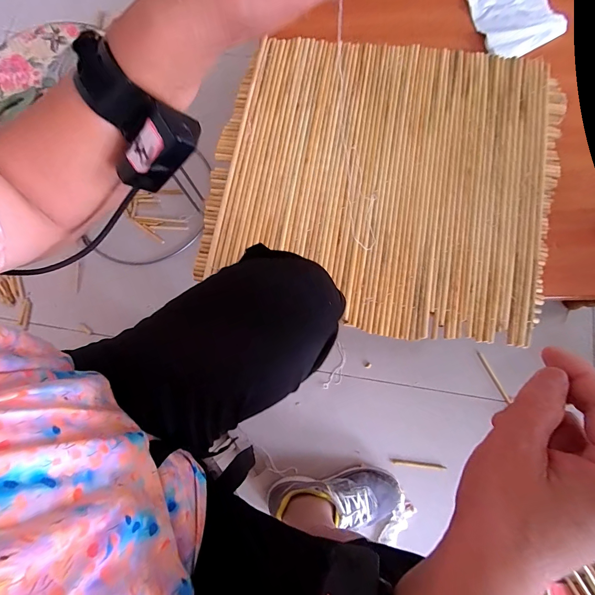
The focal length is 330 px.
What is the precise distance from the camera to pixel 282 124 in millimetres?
560

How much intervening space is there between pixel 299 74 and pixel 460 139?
0.298m

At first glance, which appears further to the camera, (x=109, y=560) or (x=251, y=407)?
(x=251, y=407)

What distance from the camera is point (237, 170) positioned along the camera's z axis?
545 millimetres

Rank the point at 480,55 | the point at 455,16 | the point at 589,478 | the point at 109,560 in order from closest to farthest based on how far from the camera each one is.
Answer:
the point at 589,478, the point at 109,560, the point at 480,55, the point at 455,16

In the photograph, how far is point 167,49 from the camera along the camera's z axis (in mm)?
207

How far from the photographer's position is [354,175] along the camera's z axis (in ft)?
1.729

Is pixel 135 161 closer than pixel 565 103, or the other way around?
pixel 135 161

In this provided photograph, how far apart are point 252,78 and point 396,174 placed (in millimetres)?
317

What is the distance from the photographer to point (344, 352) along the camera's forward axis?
0.710 meters

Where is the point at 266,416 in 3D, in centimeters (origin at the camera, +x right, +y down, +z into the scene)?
(-6.5, 25.3, 69.3)

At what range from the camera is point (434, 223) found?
50.8 cm

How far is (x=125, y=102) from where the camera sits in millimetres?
227

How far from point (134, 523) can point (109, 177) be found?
0.272 m

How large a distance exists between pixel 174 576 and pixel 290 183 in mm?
498

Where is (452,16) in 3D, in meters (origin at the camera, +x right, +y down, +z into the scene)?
(0.296, -0.538, 0.625)

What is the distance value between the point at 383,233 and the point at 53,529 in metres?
0.478

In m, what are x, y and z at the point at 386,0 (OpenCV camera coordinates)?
(0.171, -0.570, 0.628)

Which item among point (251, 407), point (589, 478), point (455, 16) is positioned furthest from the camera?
point (455, 16)

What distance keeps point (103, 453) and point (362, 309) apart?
1.155ft

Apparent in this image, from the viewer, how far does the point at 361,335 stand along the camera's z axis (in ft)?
2.314

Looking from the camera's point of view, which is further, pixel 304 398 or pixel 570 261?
pixel 304 398

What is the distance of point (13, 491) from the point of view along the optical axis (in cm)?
18.6
